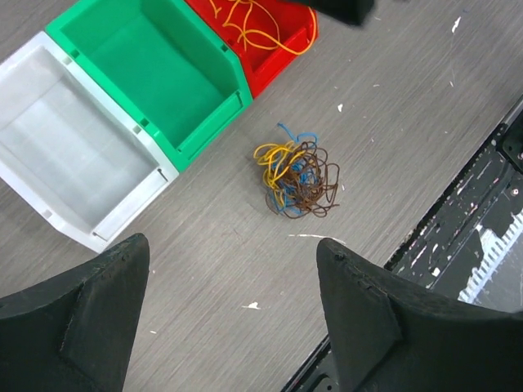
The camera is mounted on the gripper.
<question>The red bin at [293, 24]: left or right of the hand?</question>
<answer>Right.</answer>
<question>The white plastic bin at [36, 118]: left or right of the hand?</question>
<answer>Left.</answer>
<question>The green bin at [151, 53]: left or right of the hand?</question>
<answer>Left.</answer>
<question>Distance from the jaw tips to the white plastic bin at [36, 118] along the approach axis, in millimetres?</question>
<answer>Roughly 234 millimetres.</answer>
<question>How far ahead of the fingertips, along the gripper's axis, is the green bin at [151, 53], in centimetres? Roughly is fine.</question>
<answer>Roughly 32 centimetres.</answer>
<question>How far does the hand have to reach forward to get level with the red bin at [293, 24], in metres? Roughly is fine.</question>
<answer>Roughly 0.36 metres.</answer>
